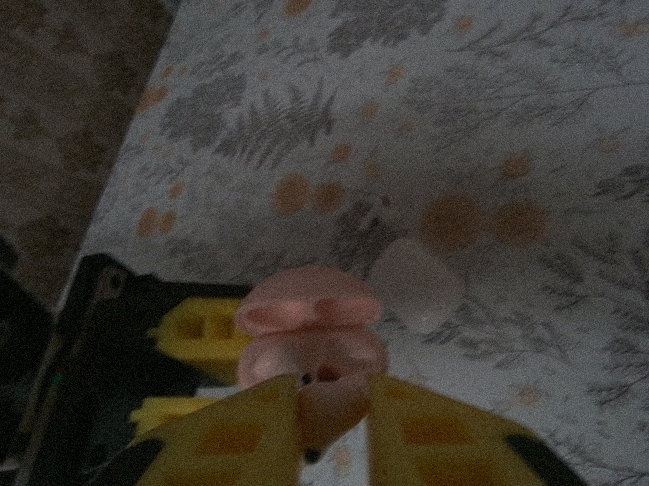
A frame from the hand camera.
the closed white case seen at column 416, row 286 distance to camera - 23.9 cm
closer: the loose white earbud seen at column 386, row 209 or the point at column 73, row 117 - The loose white earbud seen at column 386, row 209
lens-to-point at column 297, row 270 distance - 13.0 cm
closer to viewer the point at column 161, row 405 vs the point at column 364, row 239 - The point at column 161, row 405
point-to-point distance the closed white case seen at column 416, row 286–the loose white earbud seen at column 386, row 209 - 6.5 cm
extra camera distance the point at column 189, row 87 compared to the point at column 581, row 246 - 29.9 cm
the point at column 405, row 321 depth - 24.2 cm
